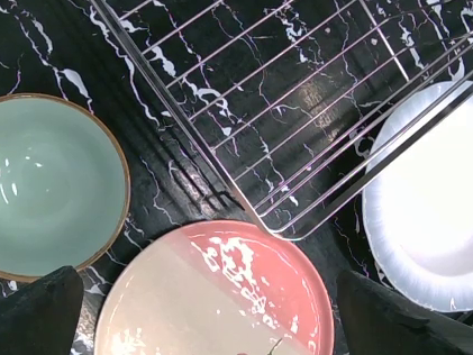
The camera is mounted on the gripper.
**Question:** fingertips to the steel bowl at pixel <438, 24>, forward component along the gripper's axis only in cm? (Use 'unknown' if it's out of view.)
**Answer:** unknown

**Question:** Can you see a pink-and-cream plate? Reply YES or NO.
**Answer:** YES

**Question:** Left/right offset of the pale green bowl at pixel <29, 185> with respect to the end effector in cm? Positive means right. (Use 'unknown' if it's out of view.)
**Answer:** -13.1

